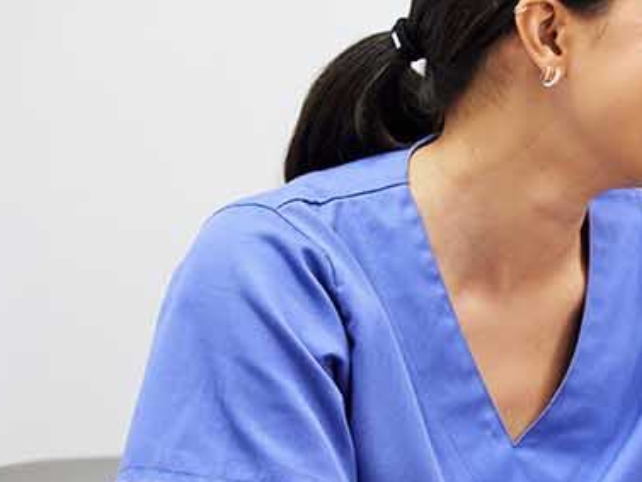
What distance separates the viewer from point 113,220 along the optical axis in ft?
8.28

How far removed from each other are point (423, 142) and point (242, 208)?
221mm

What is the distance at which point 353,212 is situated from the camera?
171cm

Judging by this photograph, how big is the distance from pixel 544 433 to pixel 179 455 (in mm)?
305

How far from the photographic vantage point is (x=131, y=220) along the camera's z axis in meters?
2.52

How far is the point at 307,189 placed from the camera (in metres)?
1.72

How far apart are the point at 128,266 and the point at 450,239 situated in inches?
33.6

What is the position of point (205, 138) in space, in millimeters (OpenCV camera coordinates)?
(-123, -108, 2514)

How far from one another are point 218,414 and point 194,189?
0.96m

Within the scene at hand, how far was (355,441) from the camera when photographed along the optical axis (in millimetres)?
1651

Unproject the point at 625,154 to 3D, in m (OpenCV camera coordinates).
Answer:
(0.21, -0.06, 1.68)

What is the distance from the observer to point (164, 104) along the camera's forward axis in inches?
99.1

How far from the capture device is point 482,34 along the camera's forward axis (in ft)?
5.60

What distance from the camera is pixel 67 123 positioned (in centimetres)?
252

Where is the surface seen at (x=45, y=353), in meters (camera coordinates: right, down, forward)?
(-0.30, 0.12, 2.54)

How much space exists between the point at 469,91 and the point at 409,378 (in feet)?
0.73

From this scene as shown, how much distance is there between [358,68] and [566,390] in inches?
12.2

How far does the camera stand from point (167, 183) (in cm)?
252
